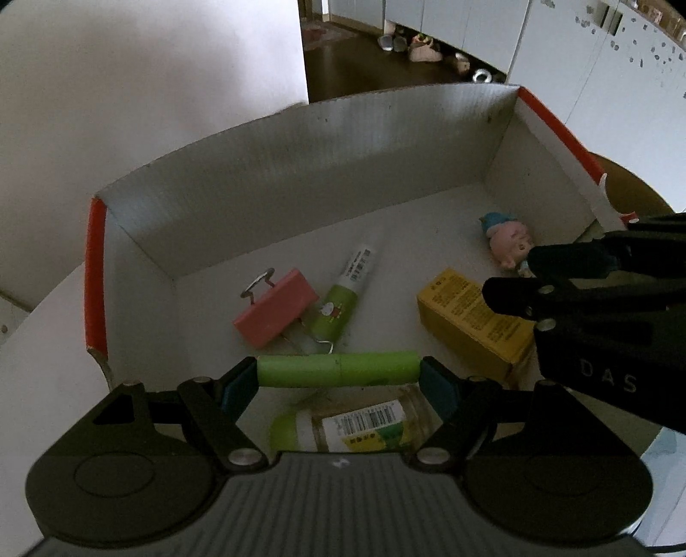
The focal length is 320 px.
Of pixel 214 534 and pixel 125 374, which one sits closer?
pixel 214 534

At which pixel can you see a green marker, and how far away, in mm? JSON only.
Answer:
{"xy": [337, 374], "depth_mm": 134}

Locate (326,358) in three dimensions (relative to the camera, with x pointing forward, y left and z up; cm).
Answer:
(13.8, 0.6, -3.3)

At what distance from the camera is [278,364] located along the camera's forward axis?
5.31 inches

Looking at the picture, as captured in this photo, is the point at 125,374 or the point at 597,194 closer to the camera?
the point at 125,374

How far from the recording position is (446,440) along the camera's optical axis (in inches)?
2.39

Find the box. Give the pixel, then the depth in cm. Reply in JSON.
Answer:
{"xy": [300, 172], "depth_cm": 17.8}

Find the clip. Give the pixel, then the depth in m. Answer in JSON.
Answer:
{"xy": [275, 313], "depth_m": 0.182}

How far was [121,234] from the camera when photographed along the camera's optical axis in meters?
0.147

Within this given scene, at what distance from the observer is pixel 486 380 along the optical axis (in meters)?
0.093

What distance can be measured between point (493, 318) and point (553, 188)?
0.336 feet

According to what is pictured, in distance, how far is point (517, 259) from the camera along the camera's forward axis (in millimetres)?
197

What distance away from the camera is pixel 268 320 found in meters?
0.181

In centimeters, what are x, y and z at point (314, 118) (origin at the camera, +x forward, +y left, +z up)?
(14.9, 1.3, 8.5)

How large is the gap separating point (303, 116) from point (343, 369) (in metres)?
0.123

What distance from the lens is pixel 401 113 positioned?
0.162 meters

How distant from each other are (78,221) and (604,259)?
1100 millimetres

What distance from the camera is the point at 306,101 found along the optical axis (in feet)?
3.355

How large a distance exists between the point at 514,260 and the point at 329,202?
0.437ft

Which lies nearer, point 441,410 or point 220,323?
point 441,410
